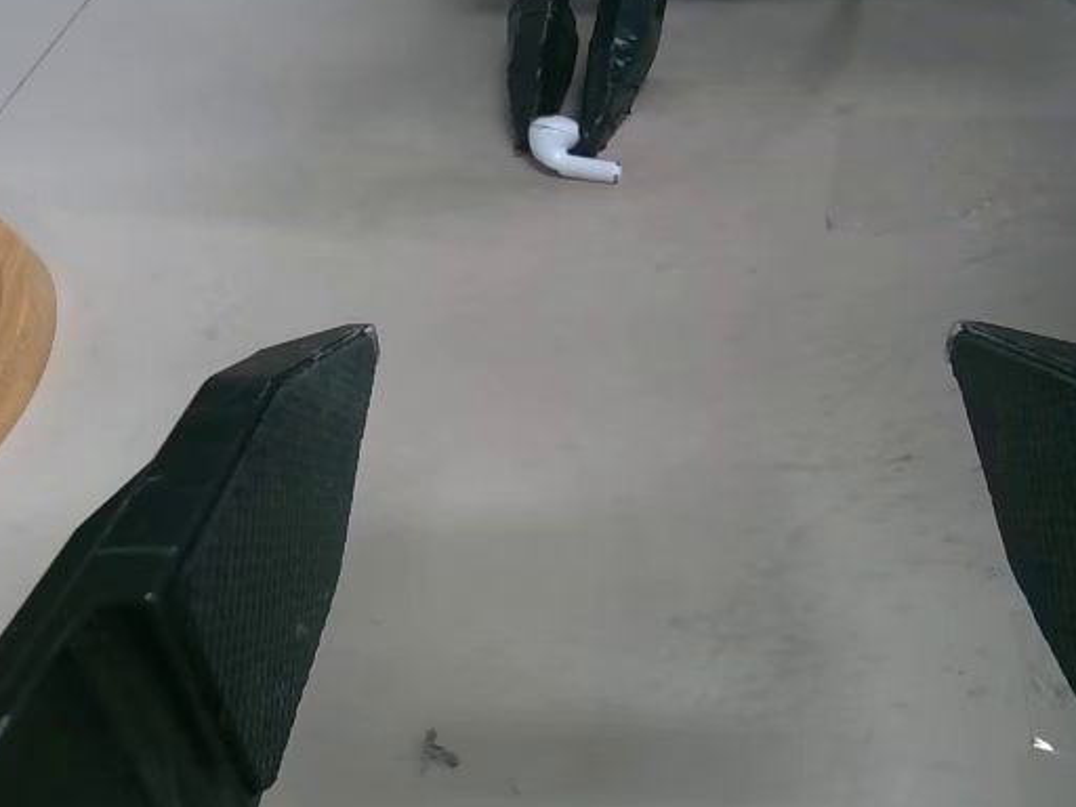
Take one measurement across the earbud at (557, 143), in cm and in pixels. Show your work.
Actual size ≈ 2.6 cm
Edges: (534, 120), (595, 181)
Apparent size = √((595 - 534)² + (181 - 120)²) = 86 px
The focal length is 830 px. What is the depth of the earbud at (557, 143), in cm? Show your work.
Distance from the camera = focal length · actual size / apparent size = 830 · 2.6 / 86 = 25.1 cm
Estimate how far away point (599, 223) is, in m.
0.25
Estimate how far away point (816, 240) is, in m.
0.23
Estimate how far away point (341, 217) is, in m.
0.26
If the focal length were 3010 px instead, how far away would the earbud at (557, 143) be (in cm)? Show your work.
Distance from the camera = focal length · actual size / apparent size = 3010 · 2.6 / 86 = 91.0 cm
